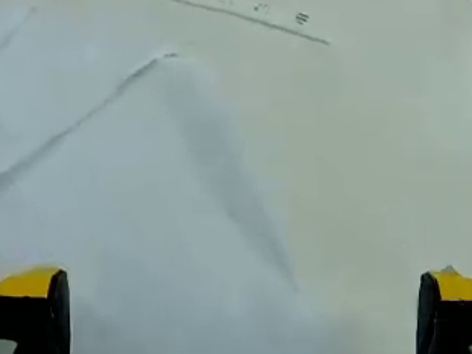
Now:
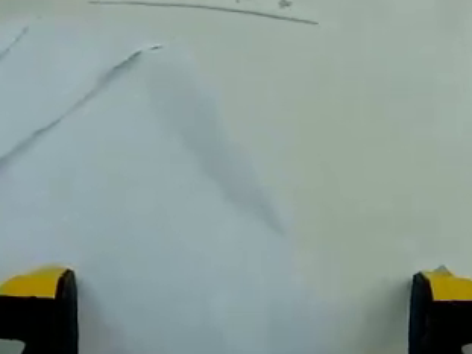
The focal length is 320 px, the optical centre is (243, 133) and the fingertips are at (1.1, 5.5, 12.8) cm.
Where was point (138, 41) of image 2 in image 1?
[154, 46]
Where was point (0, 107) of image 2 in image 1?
[10, 101]
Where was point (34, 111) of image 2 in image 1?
[46, 114]
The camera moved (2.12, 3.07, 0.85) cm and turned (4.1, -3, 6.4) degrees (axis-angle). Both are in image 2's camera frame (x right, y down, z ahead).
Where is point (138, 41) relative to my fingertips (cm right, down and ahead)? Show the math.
Same point in image 1: (154, 46)
Lens distortion: significant, but it mostly cancels in the depth
With the camera's turn undone = (154, 46) rotated by (-4.1, 3, -6.4) degrees = (165, 80)
Parallax in y = 80 - 41 = 39 px
Pixels from centre = 80 - 133 = -53 px
Depth = (focal length * move down - pixels from centre * move ahead) / parallax = (320 * 3.07 - (-53) * 0.85) / 39 = (982.4 - (-45.05)) / 39 = 1027.45 / 39 = 26.3 cm
Right of the camera ≈ -9.2 cm
Down from the camera ≈ -8.1 cm
Offset = (right, down, depth) - fingertips = (-9.2, -8.1, 26.3) - (1.1, 5.5, 12.8) = (-10.3, -13.6, 13.5) cm
Between the fingers? no
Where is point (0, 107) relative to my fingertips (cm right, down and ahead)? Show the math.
Same point in image 1: (10, 101)
Lens distortion: too large to triangulate
Depth ≈ 19.7 cm
Right of the camera ≈ -19.0 cm
Down from the camera ≈ -2.1 cm
Offset = (right, down, depth) - fingertips = (-19.0, -2.1, 19.7) - (1.1, 5.5, 12.8) = (-20.1, -7.6, 6.9) cm
Between the fingers? no
